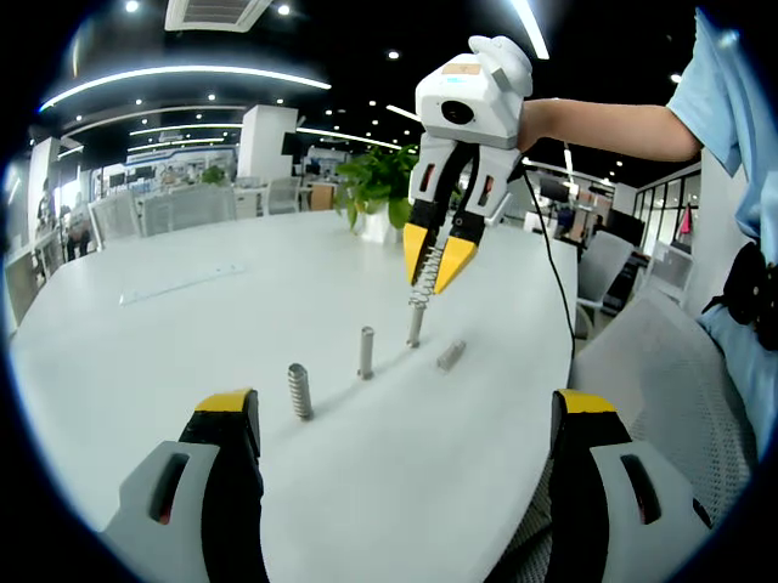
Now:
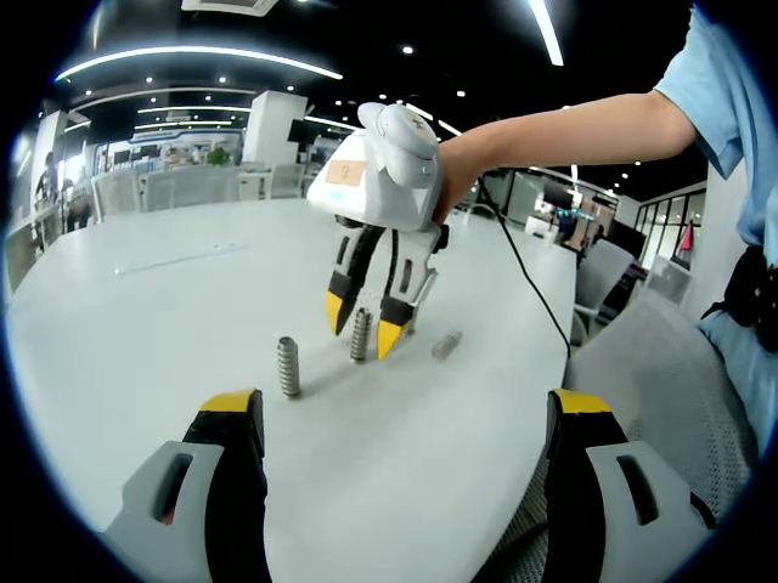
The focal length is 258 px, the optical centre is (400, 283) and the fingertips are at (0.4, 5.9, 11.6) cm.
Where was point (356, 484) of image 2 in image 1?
[369, 495]
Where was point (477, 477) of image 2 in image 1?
[485, 483]
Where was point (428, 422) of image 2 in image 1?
[435, 432]
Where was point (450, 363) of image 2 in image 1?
[456, 372]
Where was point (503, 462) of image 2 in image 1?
[511, 466]
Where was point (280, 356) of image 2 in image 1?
[290, 382]
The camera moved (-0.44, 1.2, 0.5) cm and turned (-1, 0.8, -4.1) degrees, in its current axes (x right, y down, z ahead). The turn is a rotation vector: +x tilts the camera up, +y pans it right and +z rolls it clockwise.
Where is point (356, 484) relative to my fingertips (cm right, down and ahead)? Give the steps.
In image 1: (369, 495)
Lens distortion: too large to triangulate
Depth by eye ~ 13.0 cm
Right of the camera ~ -2.9 cm
Down from the camera ~ 13.3 cm
From the fingertips = (right, down, depth) - fingertips = (-2.9, 13.3, 13.0) - (0.4, 5.9, 11.6) = (-3.3, 7.4, 1.4) cm
Between the fingers? no
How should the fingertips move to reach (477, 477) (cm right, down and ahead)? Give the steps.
In image 1: (485, 483)
Lens distortion: large, but it mostly cancels out here
Corrected for the turn = (485, 483) rotated by (1, -0.8, 4.1) degrees = (466, 480)
Shift in x = 466 - 477 = -11 px
Pixels from centre = 466 - 400 = 66 px
Depth = (focal length * move right - pixels from centre * move ahead) / shift = (258 * (-0.44) - 66 * 0.5) / (-11) = (-113.52 - 33) / (-11) = -146.52 / (-11) = 13.3 cm
Right of the camera ~ 5.3 cm
Down from the camera ~ 13.3 cm
From the fingertips = (right, down, depth) - fingertips = (5.3, 13.3, 13.3) - (0.4, 5.9, 11.6) = (4.9, 7.4, 1.7) cm
Between the fingers? no
